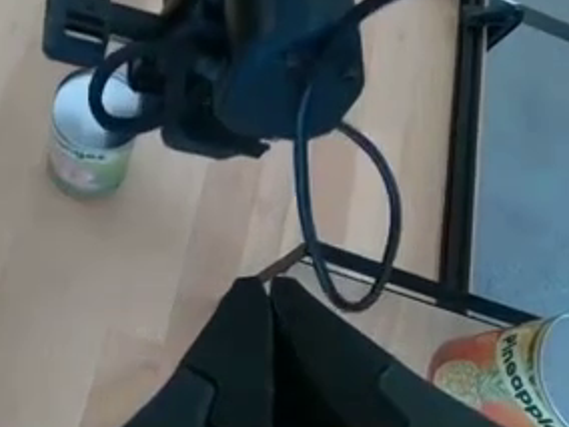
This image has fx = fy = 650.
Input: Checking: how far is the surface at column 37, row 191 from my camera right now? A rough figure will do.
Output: About 0.52 m
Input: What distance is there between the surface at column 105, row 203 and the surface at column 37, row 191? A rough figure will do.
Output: About 0.06 m
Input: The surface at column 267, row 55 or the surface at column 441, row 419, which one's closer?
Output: The surface at column 441, row 419
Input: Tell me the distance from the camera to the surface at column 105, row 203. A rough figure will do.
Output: About 0.54 m
